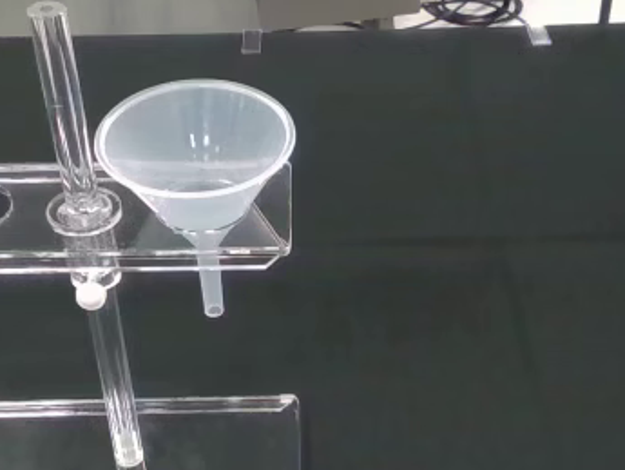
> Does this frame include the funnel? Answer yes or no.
Yes.
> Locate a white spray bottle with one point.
No white spray bottle in view.
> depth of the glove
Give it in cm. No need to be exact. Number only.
No glove visible.
